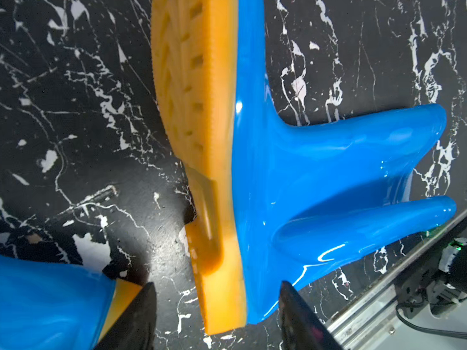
How far is the boot @ (333, 184) in front of your fingers, counting only the direction they point? Reply in plain English. -> The forward offset of the boot @ (333, 184) from the gripper's fingertips along the tool axis is 0.121 m.
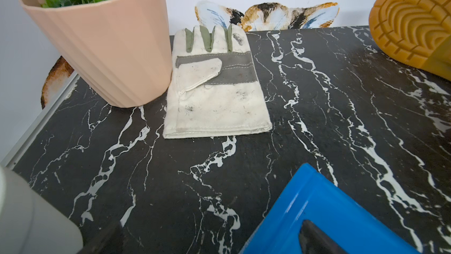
How far is the pale work glove @ (217, 89) in front of your fingers, counting only the direction they point? Reply in plain English. -> The forward offset of the pale work glove @ (217, 89) from the gripper's fingertips along the tool axis is 0.186 m.
